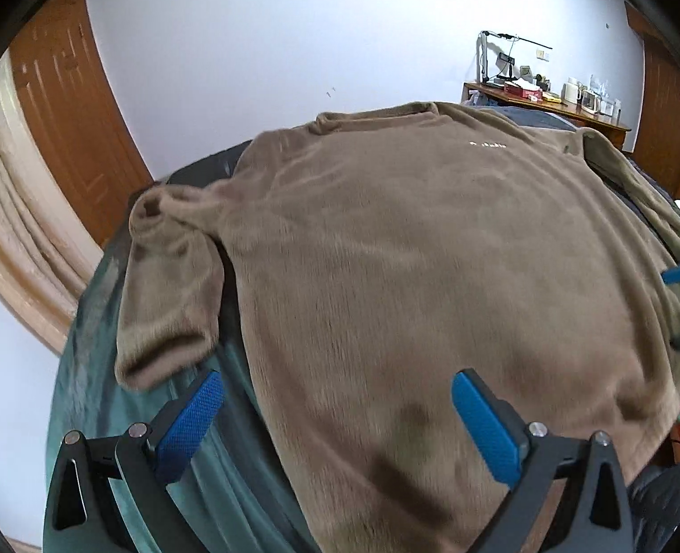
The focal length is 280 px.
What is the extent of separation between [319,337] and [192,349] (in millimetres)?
102

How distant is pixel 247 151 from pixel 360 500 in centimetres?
42.5

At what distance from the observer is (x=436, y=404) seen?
131 mm

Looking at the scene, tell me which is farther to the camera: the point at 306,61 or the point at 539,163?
the point at 306,61

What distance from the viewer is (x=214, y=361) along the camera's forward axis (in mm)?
181

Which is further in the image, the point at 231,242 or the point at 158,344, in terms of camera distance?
the point at 231,242

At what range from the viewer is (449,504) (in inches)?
3.66

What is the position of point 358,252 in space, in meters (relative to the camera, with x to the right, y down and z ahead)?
(0.014, -0.019, 0.213)

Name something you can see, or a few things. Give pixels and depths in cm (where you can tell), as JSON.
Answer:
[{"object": "wooden door", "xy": [75, 111]}, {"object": "cluttered desk", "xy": [547, 98]}, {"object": "bed cover", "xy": [90, 392]}, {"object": "brown fleece sweater", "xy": [409, 263], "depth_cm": 19.9}]

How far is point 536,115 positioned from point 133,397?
949 mm

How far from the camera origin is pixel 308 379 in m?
0.152

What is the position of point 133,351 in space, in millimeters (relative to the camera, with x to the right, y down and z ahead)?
(-170, 59, 170)

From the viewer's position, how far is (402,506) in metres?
0.097

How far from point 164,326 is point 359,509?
0.600 ft

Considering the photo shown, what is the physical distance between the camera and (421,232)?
21.9cm

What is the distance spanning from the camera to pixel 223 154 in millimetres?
497

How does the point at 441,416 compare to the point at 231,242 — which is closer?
the point at 441,416

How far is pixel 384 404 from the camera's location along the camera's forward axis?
137 mm
